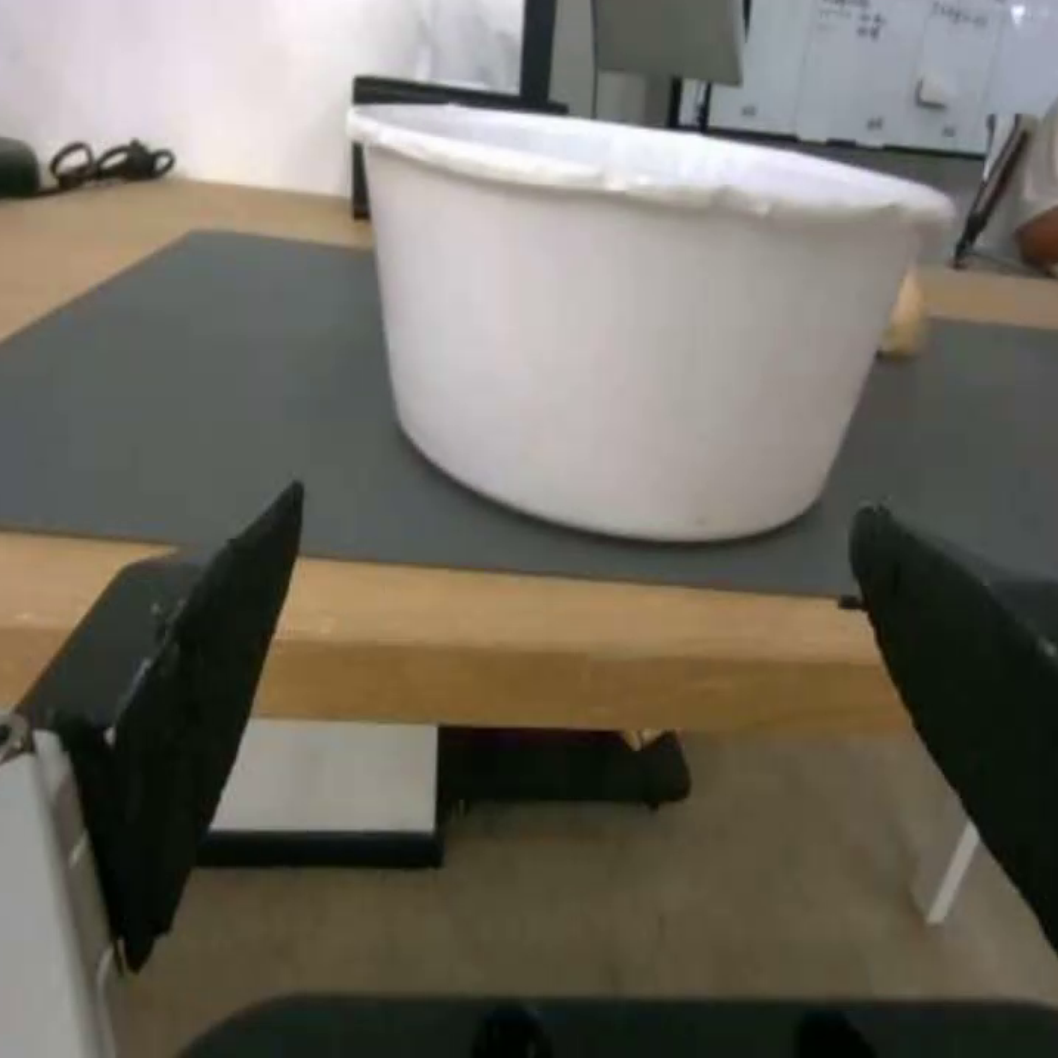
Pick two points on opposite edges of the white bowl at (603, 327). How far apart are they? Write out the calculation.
Actual size ≈ 17.2 cm
Edge pixels: (383, 299), (870, 362)
Size in the image = √((870 - 383)² + (362 - 299)²) = 491 px
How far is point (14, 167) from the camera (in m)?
0.59
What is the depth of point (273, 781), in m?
1.11
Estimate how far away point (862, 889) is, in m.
1.21
